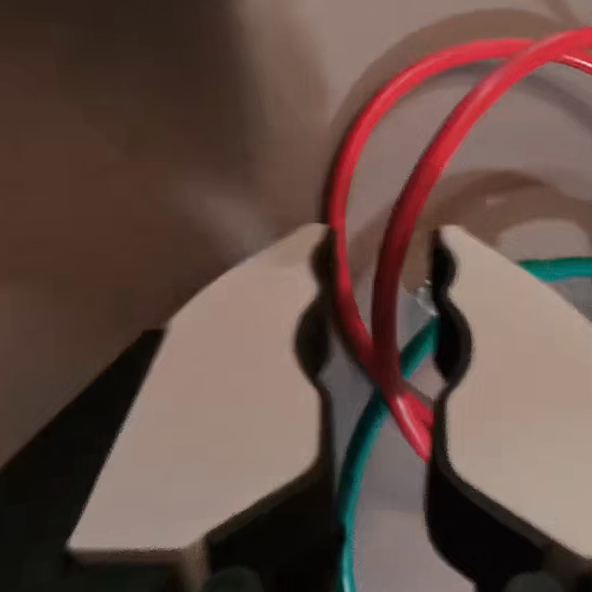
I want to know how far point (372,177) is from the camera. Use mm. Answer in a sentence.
The depth of point (372,177) is 175 mm.
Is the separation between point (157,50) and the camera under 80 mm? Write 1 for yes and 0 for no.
0
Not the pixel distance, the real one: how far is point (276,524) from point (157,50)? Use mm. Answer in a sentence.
Point (276,524) and point (157,50) sit about 129 mm from each other.
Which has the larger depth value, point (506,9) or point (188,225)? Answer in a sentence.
Ranking point (506,9) and point (188,225) by depth, the farther comes out as point (506,9).
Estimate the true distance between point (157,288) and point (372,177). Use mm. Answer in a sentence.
The distance from point (157,288) to point (372,177) is 69 mm.
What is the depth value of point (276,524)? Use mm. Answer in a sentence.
Looking through the camera, point (276,524) is about 71 mm away.
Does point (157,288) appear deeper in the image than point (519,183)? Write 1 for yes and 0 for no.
0
